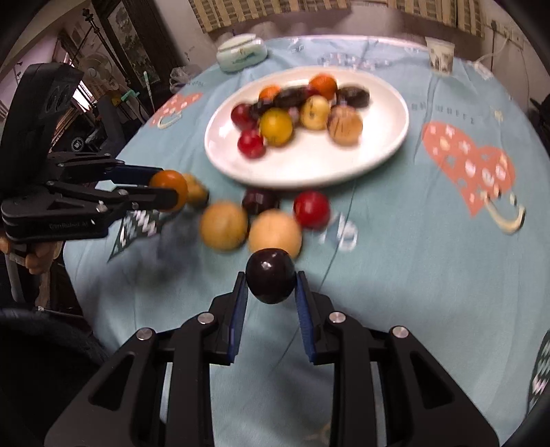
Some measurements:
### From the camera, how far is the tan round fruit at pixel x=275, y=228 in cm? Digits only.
15.7

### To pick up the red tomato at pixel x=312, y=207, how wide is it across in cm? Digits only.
3.0

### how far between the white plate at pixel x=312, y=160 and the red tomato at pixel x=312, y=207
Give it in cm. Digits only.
7.1

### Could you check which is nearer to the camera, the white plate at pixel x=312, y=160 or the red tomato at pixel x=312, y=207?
red tomato

